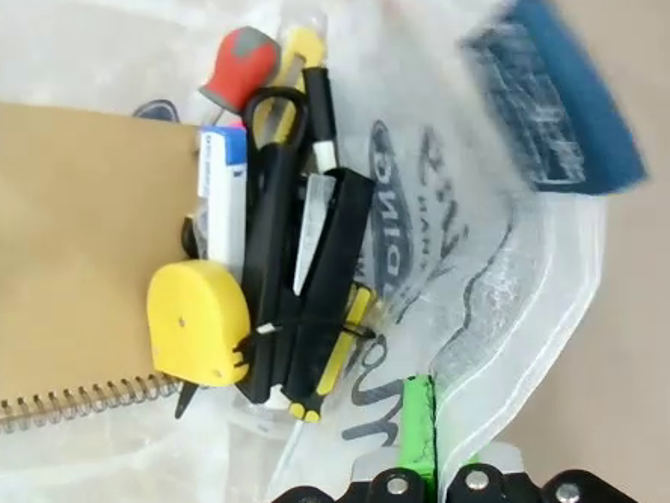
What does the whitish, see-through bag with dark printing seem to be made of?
Thin translucent plastic
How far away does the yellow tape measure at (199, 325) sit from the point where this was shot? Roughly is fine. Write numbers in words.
twenty-seven centimetres
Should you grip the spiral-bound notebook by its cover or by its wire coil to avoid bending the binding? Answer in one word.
Cover
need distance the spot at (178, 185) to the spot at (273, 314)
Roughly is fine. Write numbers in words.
nine centimetres
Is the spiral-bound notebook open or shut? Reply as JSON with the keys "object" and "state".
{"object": "spiral-bound notebook", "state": "shut"}
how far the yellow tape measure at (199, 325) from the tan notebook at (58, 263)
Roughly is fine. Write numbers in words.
eight centimetres
